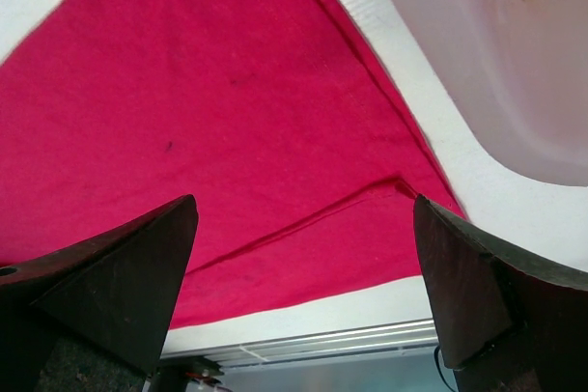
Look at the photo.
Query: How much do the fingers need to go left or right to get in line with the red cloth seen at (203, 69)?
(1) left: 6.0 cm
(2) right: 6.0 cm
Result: (1) left: 6.0 cm
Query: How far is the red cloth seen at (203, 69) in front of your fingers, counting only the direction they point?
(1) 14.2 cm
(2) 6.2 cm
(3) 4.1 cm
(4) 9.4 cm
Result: (4) 9.4 cm
